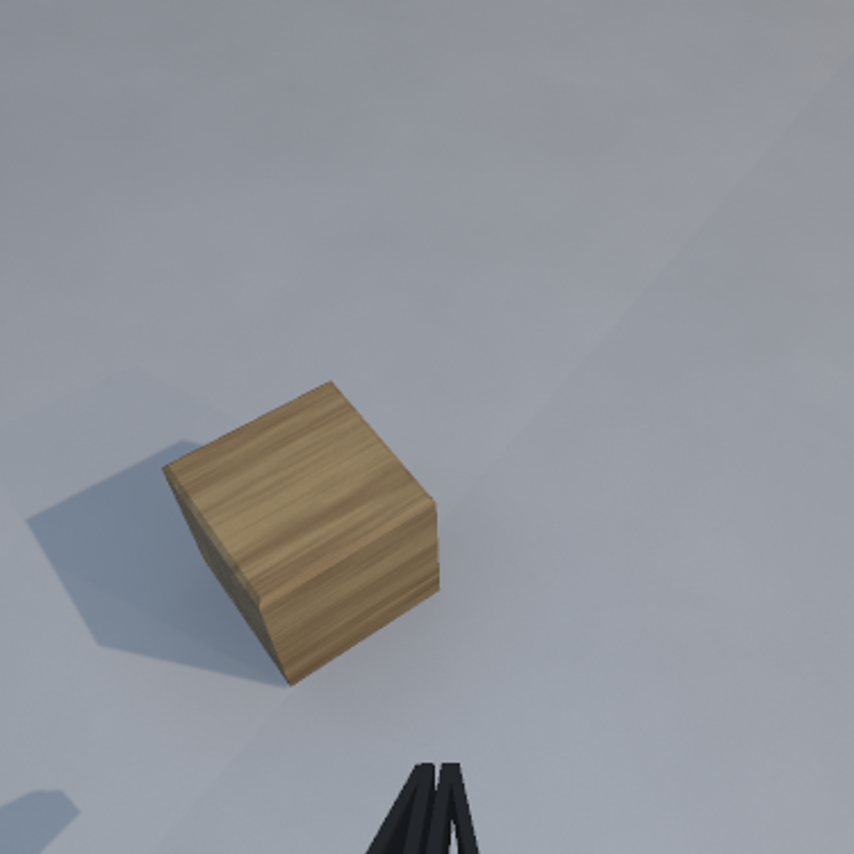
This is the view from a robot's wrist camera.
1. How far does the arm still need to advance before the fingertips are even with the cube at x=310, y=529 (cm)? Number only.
6.6
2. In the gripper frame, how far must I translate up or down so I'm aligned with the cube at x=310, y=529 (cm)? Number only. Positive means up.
1.5
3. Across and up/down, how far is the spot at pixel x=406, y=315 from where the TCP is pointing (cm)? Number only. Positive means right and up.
(-2.3, 4.7)
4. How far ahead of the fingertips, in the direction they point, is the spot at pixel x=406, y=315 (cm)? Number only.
17.2
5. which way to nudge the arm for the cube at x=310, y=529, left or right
left
